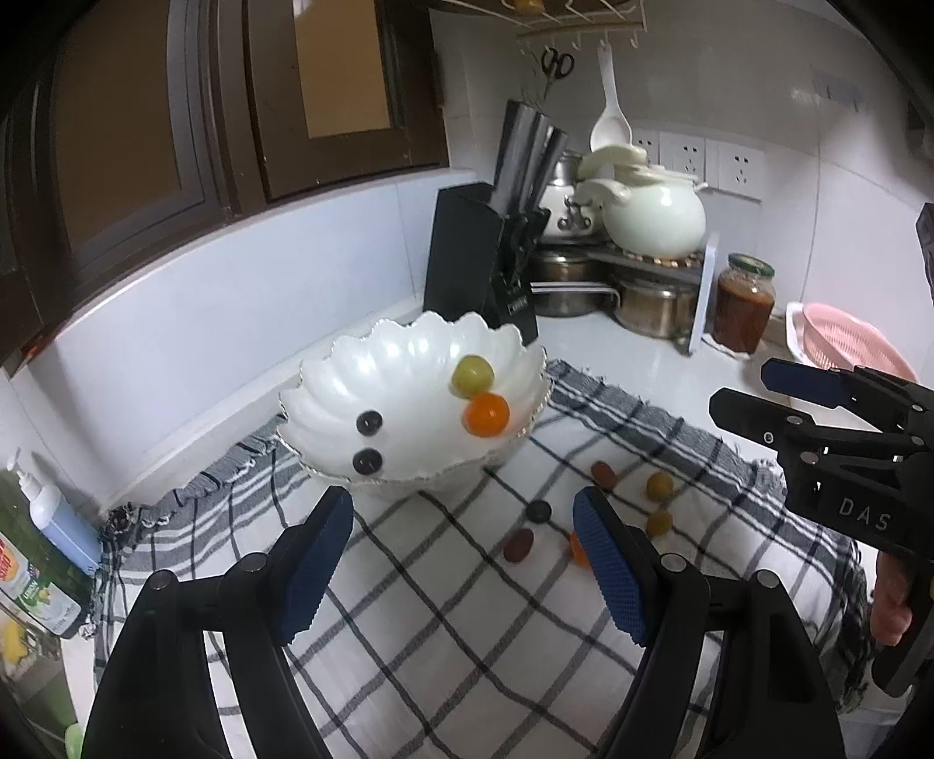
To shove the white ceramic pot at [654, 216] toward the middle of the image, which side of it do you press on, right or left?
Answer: right
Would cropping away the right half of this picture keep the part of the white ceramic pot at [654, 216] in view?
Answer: no
